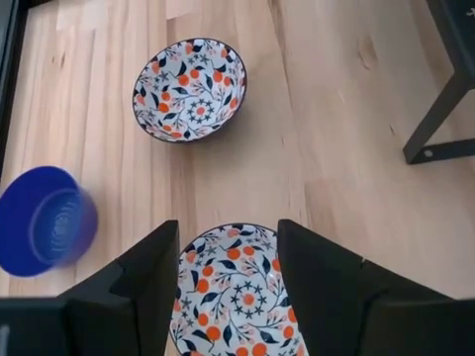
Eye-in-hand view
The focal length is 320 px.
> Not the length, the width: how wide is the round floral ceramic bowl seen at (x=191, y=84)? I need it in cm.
11.8 cm or so.
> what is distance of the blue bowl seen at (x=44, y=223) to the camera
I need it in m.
About 0.386 m.
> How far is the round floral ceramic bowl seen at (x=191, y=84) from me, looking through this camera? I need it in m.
Depth: 0.366 m.
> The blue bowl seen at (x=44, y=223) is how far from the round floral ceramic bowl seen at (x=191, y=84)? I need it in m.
Looks like 0.243 m.
